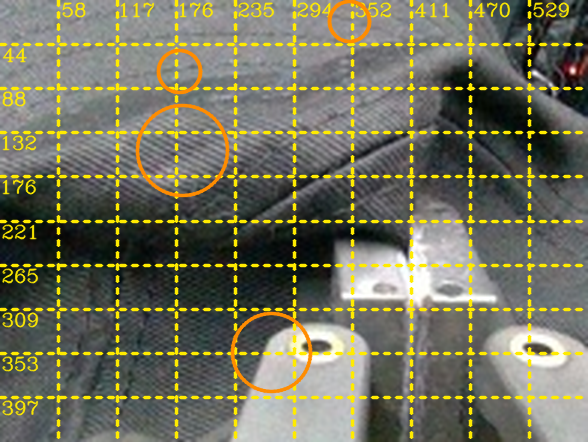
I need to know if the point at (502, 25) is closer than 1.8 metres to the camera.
yes
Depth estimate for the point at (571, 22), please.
It's about 1.74 metres away.
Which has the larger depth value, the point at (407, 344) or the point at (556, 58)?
The point at (556, 58), I'd say.
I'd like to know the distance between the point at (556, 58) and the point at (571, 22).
I'd say 0.11 metres.
